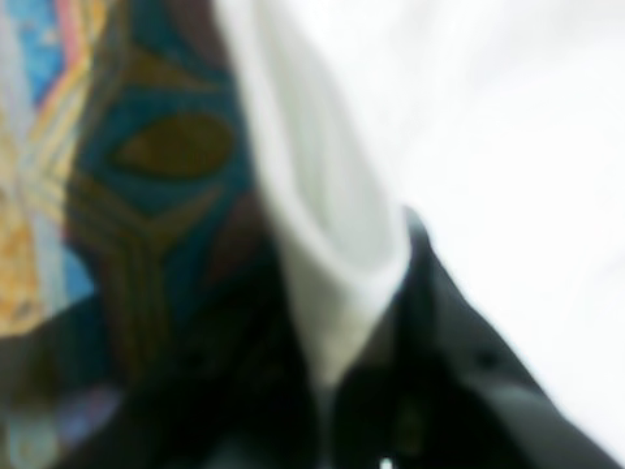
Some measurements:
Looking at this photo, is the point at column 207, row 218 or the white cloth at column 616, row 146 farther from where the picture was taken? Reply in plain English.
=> Of the point at column 207, row 218 and the white cloth at column 616, row 146, the one with the larger depth is the white cloth at column 616, row 146.
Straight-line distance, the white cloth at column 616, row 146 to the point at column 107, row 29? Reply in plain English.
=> A string stretched from the white cloth at column 616, row 146 to the point at column 107, row 29 would measure 10.3 cm.
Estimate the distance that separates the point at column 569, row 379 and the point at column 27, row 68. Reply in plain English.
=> The 3D distance between the point at column 569, row 379 and the point at column 27, row 68 comes to 11.6 cm.
